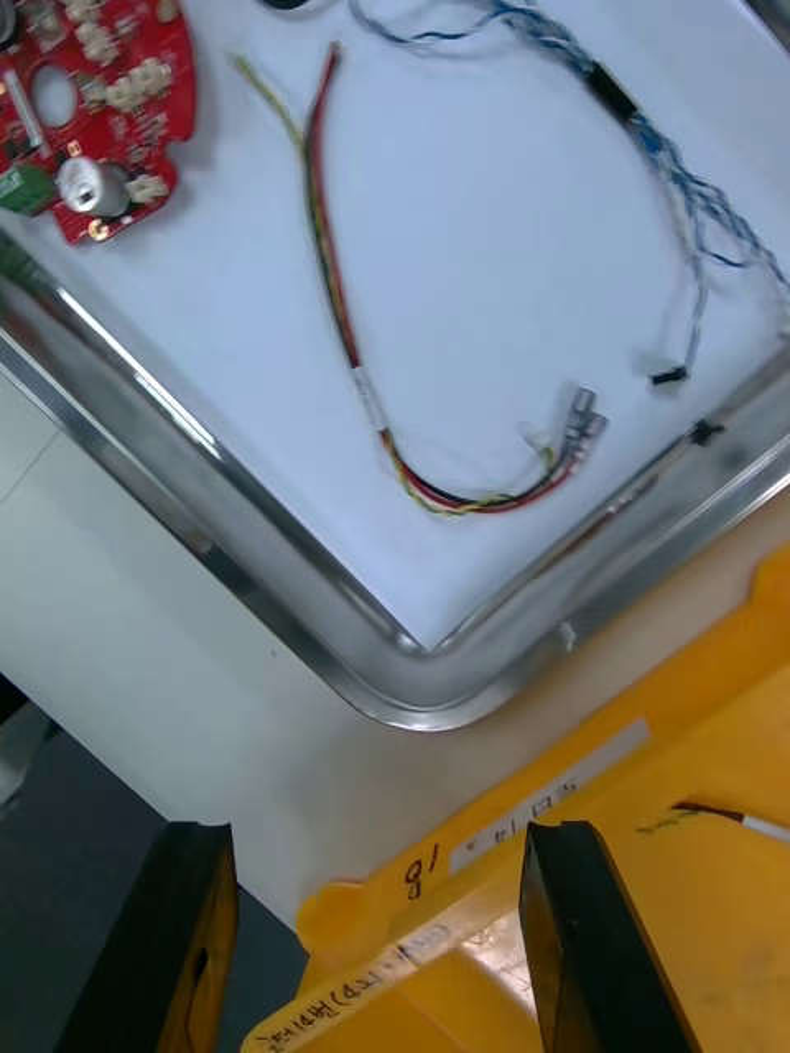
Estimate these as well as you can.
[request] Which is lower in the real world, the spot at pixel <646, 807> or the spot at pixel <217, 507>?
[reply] the spot at pixel <217, 507>
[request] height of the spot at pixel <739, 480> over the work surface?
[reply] 2.3 centimeters
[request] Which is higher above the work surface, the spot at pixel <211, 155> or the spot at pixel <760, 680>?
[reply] the spot at pixel <760, 680>
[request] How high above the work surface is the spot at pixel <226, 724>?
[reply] 0.0 centimeters
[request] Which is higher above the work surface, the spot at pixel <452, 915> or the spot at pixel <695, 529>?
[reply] the spot at pixel <452, 915>
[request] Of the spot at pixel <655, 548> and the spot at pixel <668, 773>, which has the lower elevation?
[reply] the spot at pixel <655, 548>
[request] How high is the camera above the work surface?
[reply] 23.3 centimeters
